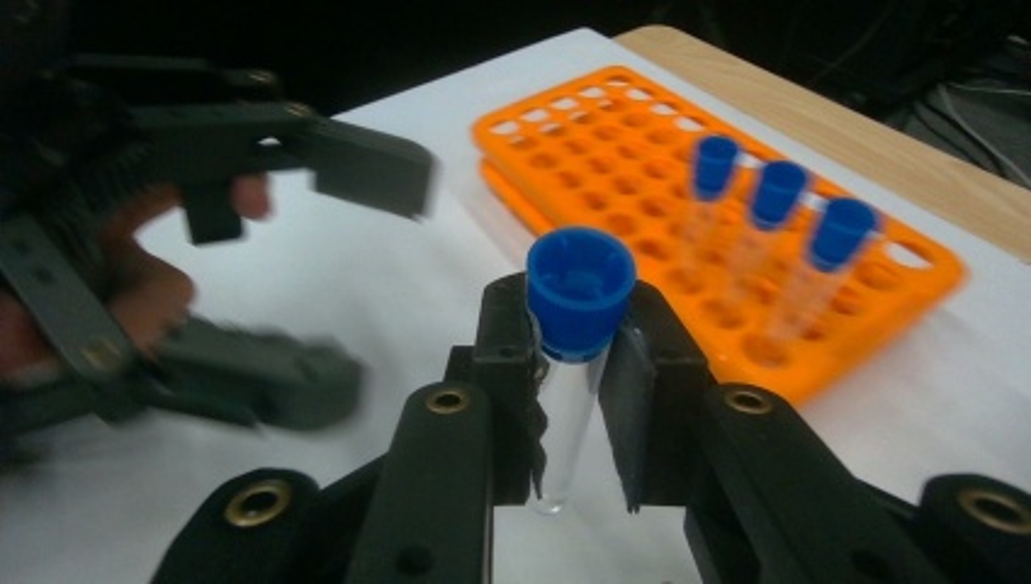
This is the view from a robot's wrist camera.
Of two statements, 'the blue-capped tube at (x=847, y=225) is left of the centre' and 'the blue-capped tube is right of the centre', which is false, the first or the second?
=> the first
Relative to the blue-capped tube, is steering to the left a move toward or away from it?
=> away from
